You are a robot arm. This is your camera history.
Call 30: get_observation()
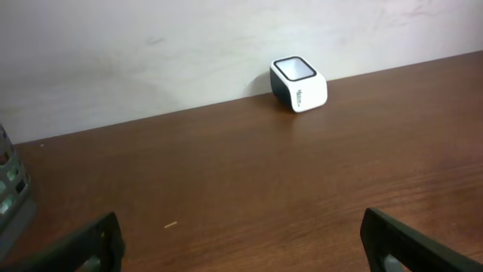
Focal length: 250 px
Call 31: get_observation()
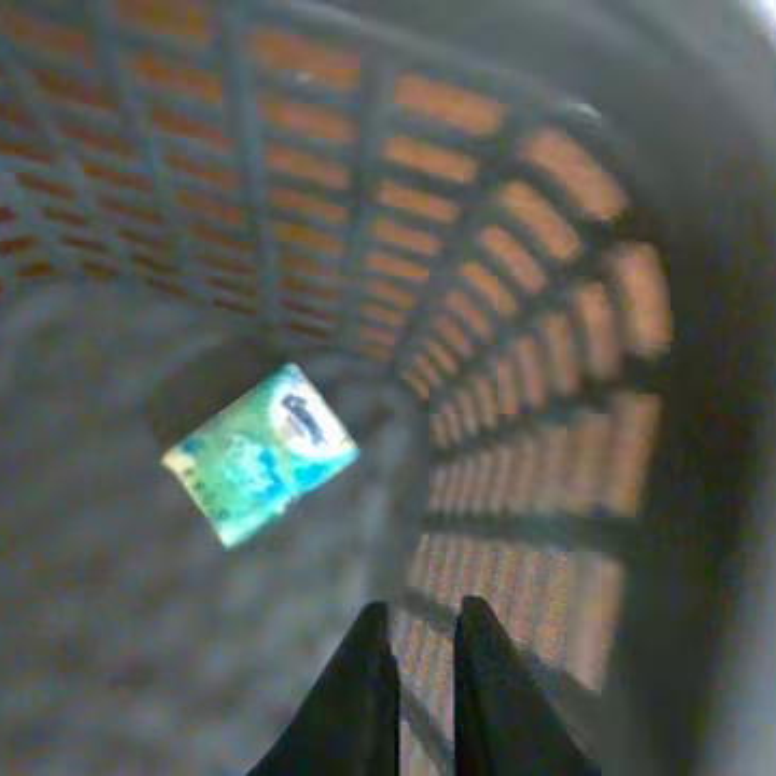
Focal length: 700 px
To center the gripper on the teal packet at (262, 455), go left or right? left
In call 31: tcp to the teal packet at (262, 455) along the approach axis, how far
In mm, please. 196
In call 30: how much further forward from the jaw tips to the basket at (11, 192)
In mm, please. 186
